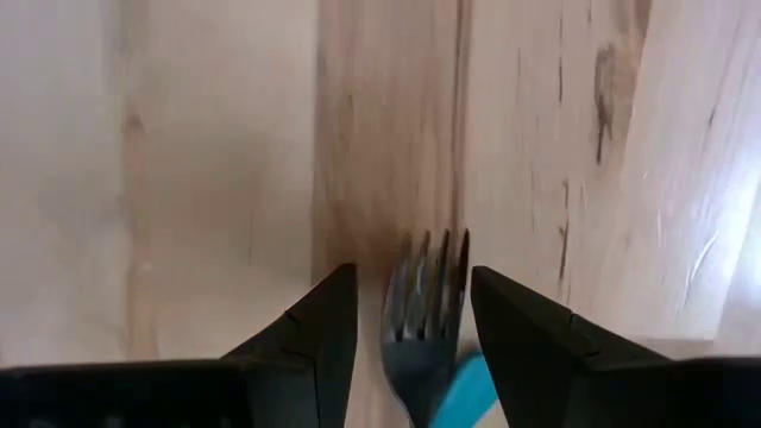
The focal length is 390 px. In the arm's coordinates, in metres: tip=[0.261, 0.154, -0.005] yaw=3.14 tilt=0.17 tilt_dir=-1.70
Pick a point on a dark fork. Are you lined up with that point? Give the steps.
Dark fork: at (426, 290)
Spot straight below the gripper: (422, 271)
Error right in the picture: about 0.001 m
Error up in the picture: about -0.006 m
Picture right, in the arm's axes = (cos(yaw), sin(yaw)) = (cos(3.14), sin(3.14)) = (-1.000, 0.002)
Picture up, in the arm's axes = (-sin(yaw), cos(yaw)) = (-0.002, -1.000)
Move = error right * picture right + error up * picture up = 0.001 * (-1.000, 0.002) + (-0.006) * (-0.002, -1.000) = (-0.001, 0.006) m
New position = tip + move = (0.261, 0.154) + (-0.001, 0.006) = (0.260, 0.160) m
Distance to move = sqrt((-0.001)^2 + 0.006^2) = 0.006 m
Lined up (within 0.02 m)? 0.006 < 0.02, so yes
